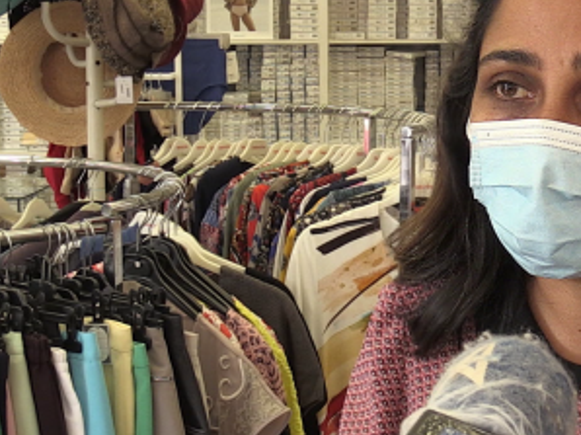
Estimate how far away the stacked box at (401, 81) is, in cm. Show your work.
Edges: (403, 51), (403, 110)
True size ≈ 28.6 cm
Apparent size = 110 - 51 = 59 px
Focal length ≈ 1090 px
Distance from the camera = focal length * true size / apparent size = 1090 * 28.6 / 59 = 528.4 cm
